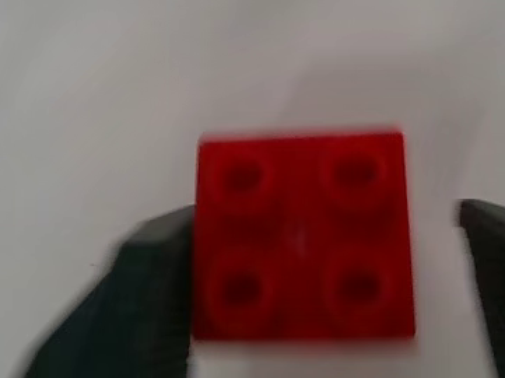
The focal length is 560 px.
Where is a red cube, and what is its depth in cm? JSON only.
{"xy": [304, 235], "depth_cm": 8.8}
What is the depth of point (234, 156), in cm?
9.2
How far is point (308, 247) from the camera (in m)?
0.087
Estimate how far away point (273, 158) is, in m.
0.091
